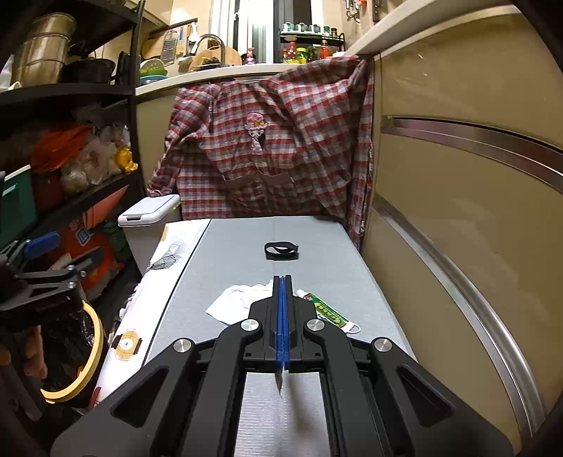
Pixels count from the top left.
Give me the depth of the point at column 120, row 285. Answer: 65.1 centimetres
For this photo, is the point at column 114, row 284 or the point at column 412, row 93 closer to the camera? Answer: the point at column 412, row 93
Along the viewing direction, how far away is the point at column 256, row 150? Answer: 70.9 centimetres
Depth of the point at column 325, row 293 from the viewer? Answer: 37.8 centimetres
I'm wondering how far the point at column 114, row 284 is from the point at column 325, row 293. Answer: 79.1 centimetres
Where along the depth axis is the point at column 244, row 259, counting from the camera? Answer: 47.0 centimetres
